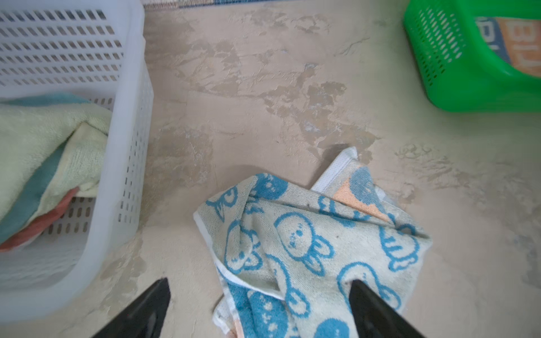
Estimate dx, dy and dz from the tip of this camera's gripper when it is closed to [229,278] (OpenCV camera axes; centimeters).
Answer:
(-2.8, 5.0, 8.3)

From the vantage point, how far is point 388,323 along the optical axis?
0.205ft

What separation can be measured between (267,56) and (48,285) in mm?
329

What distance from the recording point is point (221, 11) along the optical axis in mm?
331

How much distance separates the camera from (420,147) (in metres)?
0.263

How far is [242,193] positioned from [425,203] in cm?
23.4

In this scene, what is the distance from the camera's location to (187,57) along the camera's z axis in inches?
11.80

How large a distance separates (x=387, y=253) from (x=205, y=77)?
0.318 m

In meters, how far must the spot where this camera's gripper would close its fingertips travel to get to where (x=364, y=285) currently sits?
0.047

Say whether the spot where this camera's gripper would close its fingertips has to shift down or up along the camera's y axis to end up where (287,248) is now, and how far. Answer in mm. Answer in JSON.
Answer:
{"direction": "down", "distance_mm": 33}

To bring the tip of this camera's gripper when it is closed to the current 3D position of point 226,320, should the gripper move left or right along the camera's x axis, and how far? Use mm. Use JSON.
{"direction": "left", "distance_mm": 34}

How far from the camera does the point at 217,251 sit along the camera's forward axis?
18.4 centimetres

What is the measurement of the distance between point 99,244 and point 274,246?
0.460 feet

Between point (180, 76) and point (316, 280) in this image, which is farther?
point (180, 76)

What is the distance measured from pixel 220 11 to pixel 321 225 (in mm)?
363

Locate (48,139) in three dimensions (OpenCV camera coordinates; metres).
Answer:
(-0.173, -0.018, 0.155)

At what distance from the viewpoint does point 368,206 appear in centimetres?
22.3

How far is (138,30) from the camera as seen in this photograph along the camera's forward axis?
0.175m

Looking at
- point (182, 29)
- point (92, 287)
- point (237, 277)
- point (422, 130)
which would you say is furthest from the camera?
point (182, 29)

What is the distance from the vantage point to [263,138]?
0.859 feet

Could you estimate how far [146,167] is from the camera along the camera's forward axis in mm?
246

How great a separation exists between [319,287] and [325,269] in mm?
22

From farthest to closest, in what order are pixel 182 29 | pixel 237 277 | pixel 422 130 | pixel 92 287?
pixel 182 29 → pixel 422 130 → pixel 92 287 → pixel 237 277

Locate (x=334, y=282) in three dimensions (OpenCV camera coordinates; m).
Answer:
(0.077, 0.115, 0.196)

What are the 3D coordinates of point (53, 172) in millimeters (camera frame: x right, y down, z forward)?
(-182, 8, 167)

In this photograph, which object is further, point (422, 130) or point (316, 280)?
point (422, 130)

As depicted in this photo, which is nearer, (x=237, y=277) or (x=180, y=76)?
(x=237, y=277)
